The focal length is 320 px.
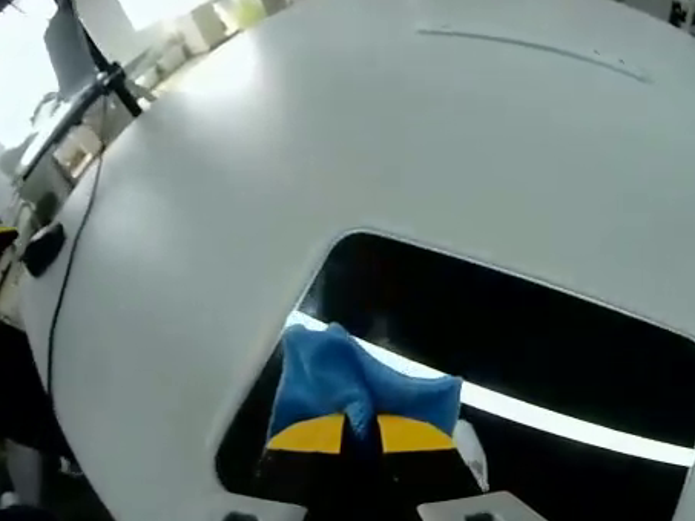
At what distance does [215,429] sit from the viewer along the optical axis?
0.143 m

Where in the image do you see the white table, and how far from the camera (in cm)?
[451, 111], 22.7 cm

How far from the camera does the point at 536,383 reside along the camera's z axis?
0.374 ft

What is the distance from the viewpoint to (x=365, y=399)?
105 mm

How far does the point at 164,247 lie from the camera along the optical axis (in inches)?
9.03

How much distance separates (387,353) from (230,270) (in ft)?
0.373

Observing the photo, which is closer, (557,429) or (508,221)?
(557,429)

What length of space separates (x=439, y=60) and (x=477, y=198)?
200 millimetres

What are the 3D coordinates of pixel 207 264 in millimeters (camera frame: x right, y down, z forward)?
(-94, 2, 205)

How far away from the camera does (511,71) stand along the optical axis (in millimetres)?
246

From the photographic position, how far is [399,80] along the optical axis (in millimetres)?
270

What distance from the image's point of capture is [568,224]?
0.153 metres

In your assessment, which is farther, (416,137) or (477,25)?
(477,25)

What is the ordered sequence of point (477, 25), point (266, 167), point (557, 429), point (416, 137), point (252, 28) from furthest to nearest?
point (252, 28), point (477, 25), point (266, 167), point (416, 137), point (557, 429)

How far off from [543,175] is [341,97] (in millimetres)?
192

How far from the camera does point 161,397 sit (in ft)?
0.527

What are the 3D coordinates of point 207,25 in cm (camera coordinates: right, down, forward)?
(-184.1, -315.5, 316.9)

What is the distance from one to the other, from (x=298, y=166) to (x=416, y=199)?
0.317 feet
